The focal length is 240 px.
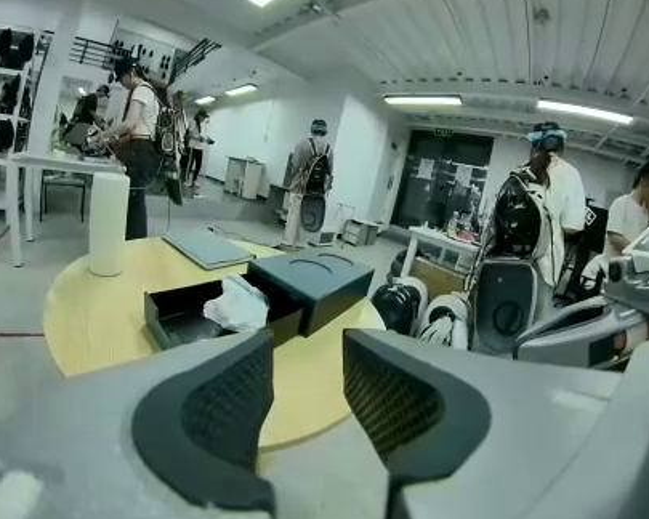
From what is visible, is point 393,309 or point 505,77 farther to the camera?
point 505,77

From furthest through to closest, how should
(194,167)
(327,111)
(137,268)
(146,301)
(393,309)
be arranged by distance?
(194,167) > (327,111) > (393,309) > (137,268) > (146,301)

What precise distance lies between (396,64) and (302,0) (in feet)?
5.495

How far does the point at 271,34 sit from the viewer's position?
2284 mm

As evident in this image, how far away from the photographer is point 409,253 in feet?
6.354

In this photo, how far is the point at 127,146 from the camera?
124.4cm

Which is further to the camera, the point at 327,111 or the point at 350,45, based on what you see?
the point at 327,111

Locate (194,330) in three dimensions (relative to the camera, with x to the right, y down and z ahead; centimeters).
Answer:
(-17.3, 10.2, 30.3)

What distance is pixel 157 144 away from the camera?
4.509 feet

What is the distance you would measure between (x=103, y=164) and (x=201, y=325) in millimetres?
1754

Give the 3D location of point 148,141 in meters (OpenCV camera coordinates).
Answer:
(-1.235, -0.786, 1.300)

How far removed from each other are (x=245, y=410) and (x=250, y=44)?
4082 mm

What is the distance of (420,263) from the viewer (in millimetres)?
1962

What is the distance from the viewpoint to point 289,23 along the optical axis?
207.8 centimetres

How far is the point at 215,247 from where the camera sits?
0.568 metres

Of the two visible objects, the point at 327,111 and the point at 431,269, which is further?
the point at 327,111

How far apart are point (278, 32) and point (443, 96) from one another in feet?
7.844

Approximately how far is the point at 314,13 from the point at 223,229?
292.3 centimetres

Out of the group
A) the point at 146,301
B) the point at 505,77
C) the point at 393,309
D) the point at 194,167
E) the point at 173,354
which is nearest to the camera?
the point at 173,354

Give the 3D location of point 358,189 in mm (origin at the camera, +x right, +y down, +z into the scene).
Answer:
(609, -1218, 4133)

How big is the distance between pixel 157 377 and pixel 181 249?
53.4cm

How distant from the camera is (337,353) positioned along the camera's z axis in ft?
1.148

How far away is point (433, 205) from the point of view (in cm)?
218.0
